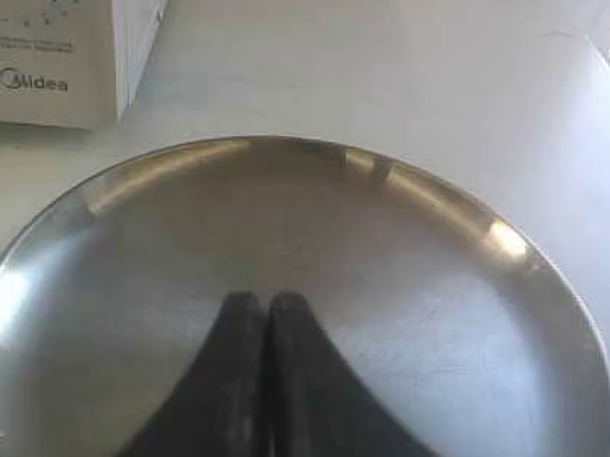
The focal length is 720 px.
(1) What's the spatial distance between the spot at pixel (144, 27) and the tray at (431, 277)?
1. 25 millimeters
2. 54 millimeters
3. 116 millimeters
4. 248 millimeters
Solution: 4.
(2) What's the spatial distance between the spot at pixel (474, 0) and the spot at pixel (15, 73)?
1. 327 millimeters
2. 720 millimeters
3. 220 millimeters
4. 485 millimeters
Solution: 4.
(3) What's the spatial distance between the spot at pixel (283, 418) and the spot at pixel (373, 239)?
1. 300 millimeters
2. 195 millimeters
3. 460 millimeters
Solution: 1.
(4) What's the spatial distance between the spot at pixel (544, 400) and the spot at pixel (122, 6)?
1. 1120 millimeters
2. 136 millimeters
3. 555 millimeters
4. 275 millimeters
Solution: 4.
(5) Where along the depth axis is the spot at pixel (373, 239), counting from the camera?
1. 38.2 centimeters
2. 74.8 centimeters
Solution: 1.
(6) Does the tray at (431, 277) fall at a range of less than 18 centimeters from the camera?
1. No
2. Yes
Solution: 1.
